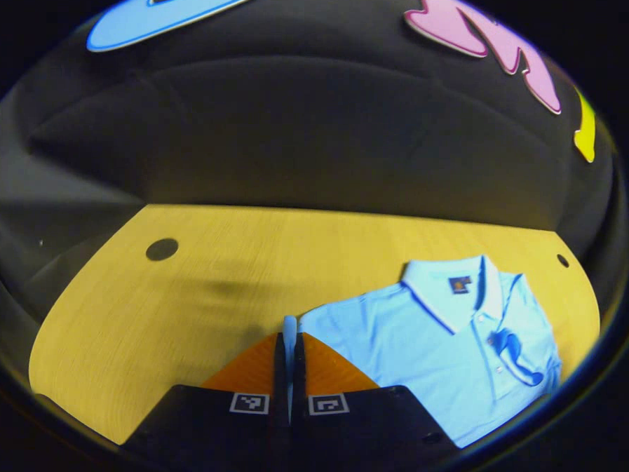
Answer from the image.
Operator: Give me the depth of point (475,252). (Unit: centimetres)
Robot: Point (475,252) sits about 29.1 centimetres away.
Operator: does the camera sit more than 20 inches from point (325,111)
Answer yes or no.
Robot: no
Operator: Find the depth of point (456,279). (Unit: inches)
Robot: 10.2 inches, roughly.
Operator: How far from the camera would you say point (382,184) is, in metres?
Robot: It's about 0.303 metres away.
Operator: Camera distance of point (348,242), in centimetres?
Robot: Somewhere near 29.7 centimetres.
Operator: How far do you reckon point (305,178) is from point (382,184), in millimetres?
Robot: Around 108 millimetres, point to point.
